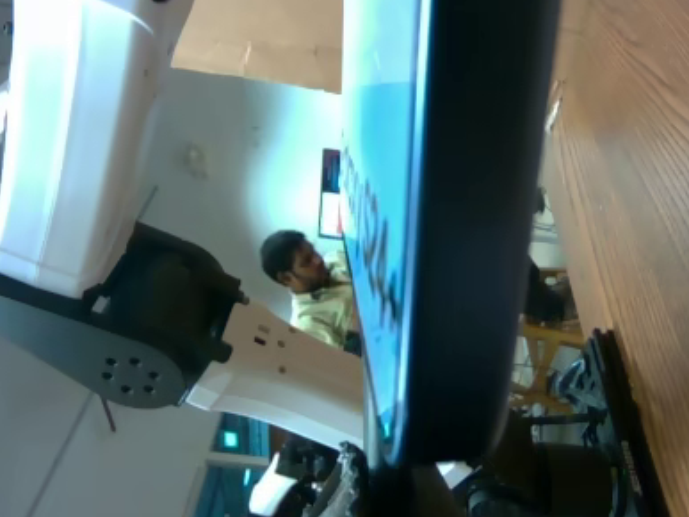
- Please report the distance between the lens and point [654, 275]. I need it in mm.
- approx. 460 millimetres
- What's the distance to point [664, 198] from the camera position, in mm?
- approx. 461 millimetres
- Point [72, 104] or point [68, 419]: which one is nearer the camera?
- point [72, 104]
- What's the distance to point [632, 369] from the camera position, in mm?
- approx. 473 millimetres
- Camera distance of point [600, 43], in mm?
- approx. 657 millimetres
- Point [600, 43] to point [72, 104], how far, in mm?
- approx. 608 millimetres
- Could you tell me how far apart point [664, 198] and point [296, 6] really are, in mm?
- approx. 532 millimetres
- Say the depth of point [296, 6]. I need it in mm.
- approx. 771 millimetres
